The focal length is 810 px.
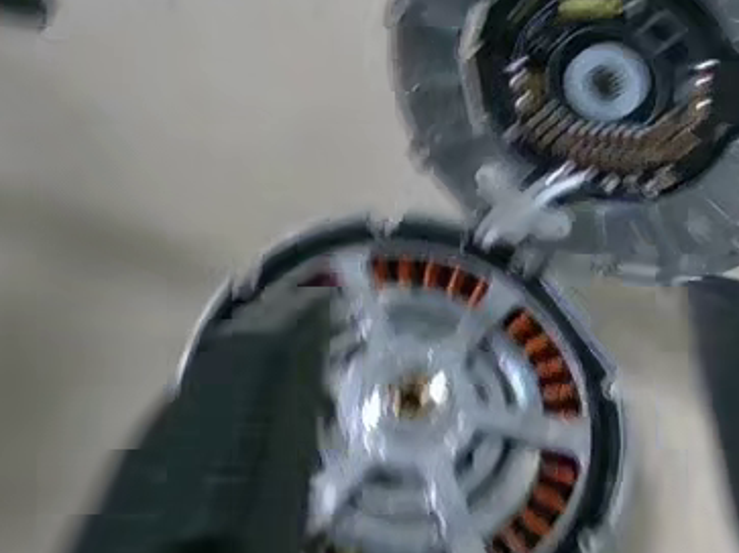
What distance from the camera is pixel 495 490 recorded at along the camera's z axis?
0.501 feet

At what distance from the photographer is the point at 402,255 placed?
0.16 metres

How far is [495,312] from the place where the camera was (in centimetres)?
15.5

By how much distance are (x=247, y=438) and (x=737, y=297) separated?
0.189 ft

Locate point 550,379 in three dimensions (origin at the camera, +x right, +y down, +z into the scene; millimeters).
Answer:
(35, 20, 154)

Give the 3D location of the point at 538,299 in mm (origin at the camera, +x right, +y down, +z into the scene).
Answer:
(33, 5, 153)

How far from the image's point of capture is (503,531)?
0.15 m

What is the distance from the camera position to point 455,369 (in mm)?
157

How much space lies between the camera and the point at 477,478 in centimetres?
15.3

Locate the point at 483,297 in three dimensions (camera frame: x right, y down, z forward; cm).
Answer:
(2.3, 0.4, 15.5)

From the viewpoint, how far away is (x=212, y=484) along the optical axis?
0.07m

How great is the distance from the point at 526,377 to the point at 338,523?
4.5cm

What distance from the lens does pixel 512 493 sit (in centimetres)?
15.3

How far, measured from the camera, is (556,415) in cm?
15.3
